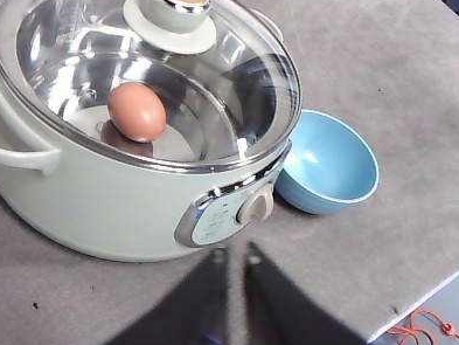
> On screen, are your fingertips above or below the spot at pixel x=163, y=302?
The fingertips appear above the spot at pixel x=163, y=302 in the image.
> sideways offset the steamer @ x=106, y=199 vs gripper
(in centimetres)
That's 8.4 centimetres to the left.
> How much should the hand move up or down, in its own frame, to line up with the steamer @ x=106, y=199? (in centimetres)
The up/down offset of the steamer @ x=106, y=199 from the tool axis, in the tool frame, is 7.7 centimetres down.
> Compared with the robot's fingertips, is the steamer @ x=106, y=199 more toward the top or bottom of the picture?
The steamer @ x=106, y=199 is closer to the top edge than the robot's fingertips.
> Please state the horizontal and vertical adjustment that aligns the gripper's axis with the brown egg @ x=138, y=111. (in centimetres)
Go 8.0 centimetres to the left and 4.7 centimetres down.
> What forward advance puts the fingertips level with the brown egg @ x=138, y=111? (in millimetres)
I'd say 300 millimetres.
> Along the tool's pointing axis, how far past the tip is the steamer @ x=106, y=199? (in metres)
Estimated 0.197 metres.
